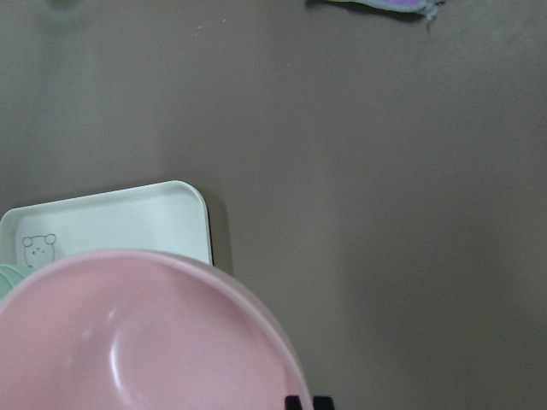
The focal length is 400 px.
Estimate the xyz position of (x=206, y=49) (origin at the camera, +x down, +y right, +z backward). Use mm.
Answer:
(-151, -67, -389)

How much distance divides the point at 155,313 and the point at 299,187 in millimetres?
178

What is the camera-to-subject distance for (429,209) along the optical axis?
0.306 metres

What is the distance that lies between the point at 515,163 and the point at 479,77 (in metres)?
0.069

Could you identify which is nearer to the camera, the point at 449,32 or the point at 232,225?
the point at 449,32

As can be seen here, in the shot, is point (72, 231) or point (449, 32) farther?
point (72, 231)

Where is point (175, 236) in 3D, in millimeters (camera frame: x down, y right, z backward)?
(33, -100, -398)

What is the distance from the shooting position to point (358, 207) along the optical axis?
12.89 inches

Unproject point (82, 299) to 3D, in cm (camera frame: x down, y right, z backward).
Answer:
(5.0, -10.0, -20.6)

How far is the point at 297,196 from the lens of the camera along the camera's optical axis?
349mm

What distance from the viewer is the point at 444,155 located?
30.2cm

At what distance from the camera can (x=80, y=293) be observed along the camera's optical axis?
8.09 inches

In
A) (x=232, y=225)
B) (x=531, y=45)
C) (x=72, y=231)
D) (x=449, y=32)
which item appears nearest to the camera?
(x=531, y=45)

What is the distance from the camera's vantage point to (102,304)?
0.209 metres

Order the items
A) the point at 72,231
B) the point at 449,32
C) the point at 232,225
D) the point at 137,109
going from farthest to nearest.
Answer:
the point at 72,231 → the point at 137,109 → the point at 232,225 → the point at 449,32

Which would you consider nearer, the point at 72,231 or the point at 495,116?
the point at 495,116

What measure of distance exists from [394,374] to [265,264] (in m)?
0.139

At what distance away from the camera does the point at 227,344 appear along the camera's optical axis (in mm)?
206

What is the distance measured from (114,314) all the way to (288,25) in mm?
280

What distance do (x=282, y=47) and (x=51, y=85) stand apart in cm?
30.1

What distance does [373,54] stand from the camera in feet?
1.065

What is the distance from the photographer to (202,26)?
391 millimetres

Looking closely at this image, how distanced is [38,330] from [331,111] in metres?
0.261
